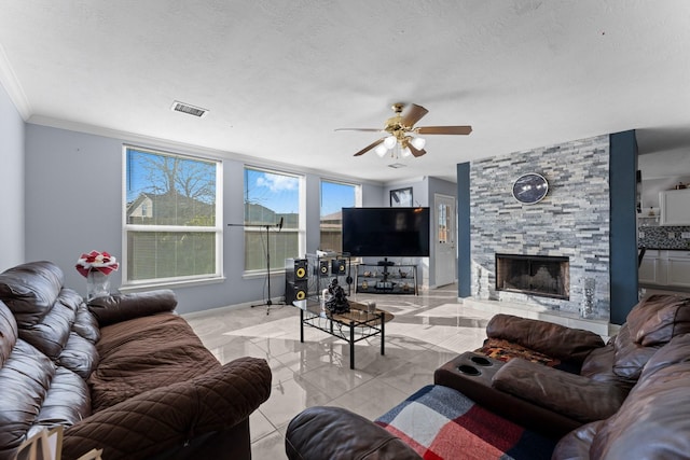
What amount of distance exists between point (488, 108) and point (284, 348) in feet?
10.3

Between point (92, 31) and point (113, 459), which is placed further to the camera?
point (92, 31)

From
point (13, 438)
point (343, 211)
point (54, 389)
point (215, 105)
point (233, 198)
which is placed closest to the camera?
point (13, 438)

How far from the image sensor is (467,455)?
1.07 meters

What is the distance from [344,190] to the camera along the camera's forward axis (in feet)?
20.9

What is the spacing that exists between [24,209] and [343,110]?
10.9ft

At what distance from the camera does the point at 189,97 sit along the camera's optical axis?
262 cm

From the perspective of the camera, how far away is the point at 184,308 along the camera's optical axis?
404cm

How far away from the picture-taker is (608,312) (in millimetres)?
3650

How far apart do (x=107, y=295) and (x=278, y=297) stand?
2.59 m

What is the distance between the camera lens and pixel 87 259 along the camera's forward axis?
9.45 ft

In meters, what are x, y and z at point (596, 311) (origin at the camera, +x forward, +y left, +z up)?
(3.72, -3.16, -1.03)

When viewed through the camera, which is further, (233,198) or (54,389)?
(233,198)

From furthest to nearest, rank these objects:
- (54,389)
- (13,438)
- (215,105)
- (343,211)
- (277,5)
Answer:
(343,211), (215,105), (277,5), (54,389), (13,438)

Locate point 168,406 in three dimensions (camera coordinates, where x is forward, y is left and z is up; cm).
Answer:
(100, 60, -60)

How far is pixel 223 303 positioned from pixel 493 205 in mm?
4399

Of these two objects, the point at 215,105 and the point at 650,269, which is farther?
the point at 650,269

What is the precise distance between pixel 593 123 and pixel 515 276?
230cm

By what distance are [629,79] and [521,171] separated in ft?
7.00

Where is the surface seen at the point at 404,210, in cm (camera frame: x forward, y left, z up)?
(563, -114, 37)

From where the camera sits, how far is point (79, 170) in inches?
129

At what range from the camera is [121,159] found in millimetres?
3559

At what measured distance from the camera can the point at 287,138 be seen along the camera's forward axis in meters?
3.76
